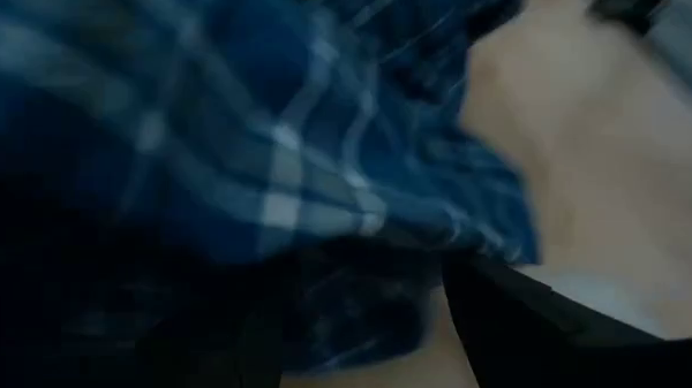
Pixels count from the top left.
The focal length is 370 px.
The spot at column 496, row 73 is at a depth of 31.0 cm.
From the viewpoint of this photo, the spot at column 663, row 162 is 25.7 cm away.
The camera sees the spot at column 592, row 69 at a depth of 32.3 cm.
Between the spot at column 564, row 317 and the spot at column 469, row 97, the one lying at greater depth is the spot at column 469, row 97.
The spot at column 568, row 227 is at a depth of 21.9 cm.
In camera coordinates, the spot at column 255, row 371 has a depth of 7.2 cm.
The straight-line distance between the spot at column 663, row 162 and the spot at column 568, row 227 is 10.5 cm.
